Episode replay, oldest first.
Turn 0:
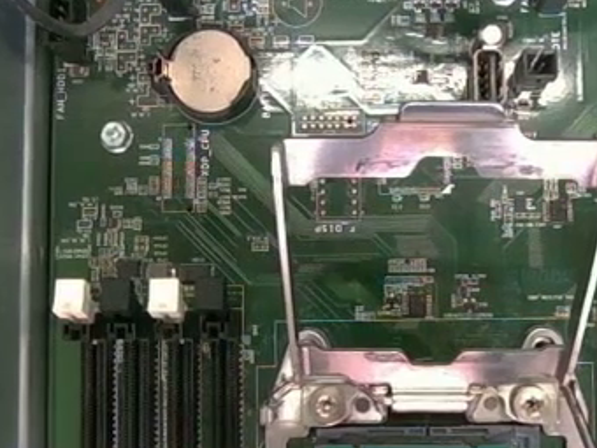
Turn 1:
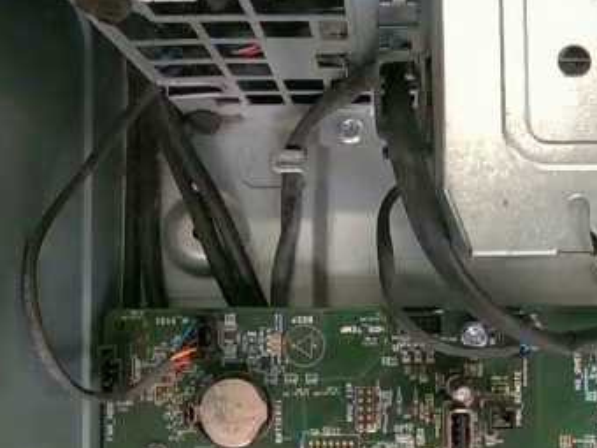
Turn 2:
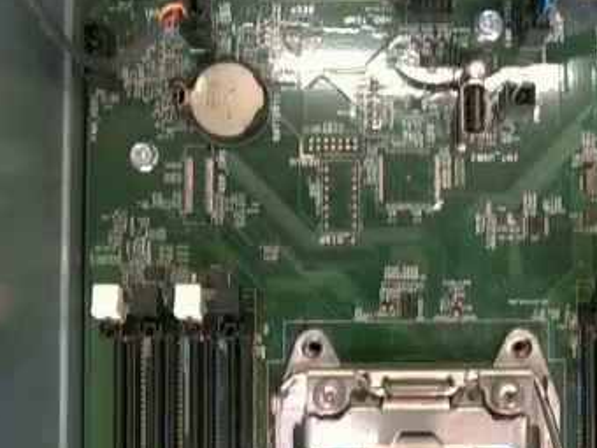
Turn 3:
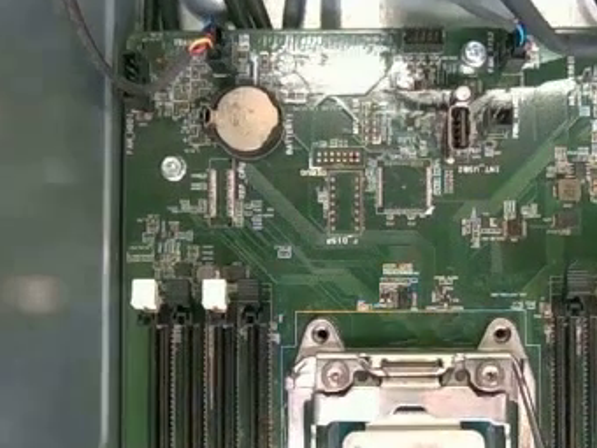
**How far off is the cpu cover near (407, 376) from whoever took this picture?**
20.4 centimeters

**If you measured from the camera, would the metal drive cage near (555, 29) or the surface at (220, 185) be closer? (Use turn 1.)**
The metal drive cage near (555, 29)

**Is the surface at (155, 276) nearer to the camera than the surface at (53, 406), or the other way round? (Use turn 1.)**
The surface at (53, 406)

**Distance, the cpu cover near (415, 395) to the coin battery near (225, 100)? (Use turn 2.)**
9.2 centimeters

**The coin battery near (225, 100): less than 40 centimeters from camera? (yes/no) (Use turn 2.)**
Yes

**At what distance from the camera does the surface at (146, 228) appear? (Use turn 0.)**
17.3 centimeters

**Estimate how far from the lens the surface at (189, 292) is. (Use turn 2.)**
17.3 centimeters

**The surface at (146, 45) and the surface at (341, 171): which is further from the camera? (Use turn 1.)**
The surface at (341, 171)

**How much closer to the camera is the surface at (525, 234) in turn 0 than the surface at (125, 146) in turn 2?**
3.7 centimeters

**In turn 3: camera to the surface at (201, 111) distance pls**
22.3 centimeters

